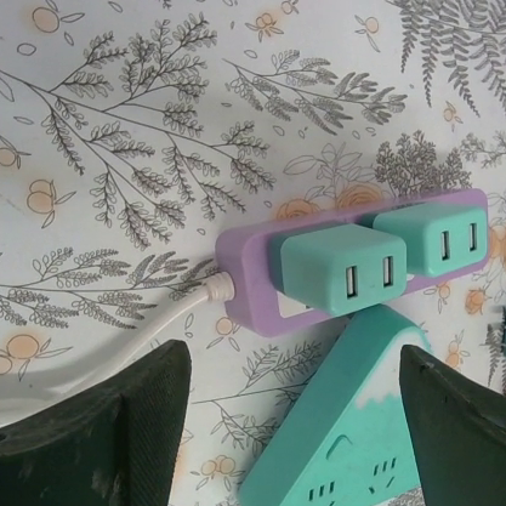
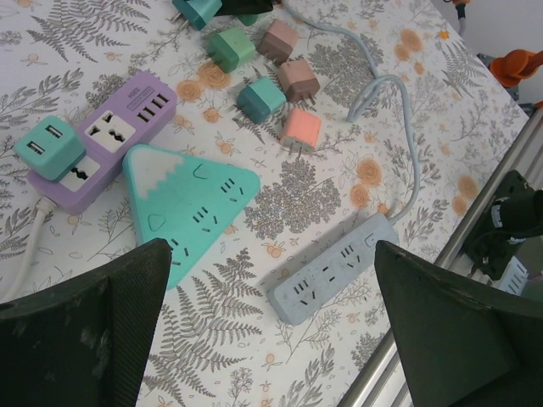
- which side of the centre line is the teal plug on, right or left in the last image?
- Left
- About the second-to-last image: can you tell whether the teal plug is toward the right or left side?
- Right
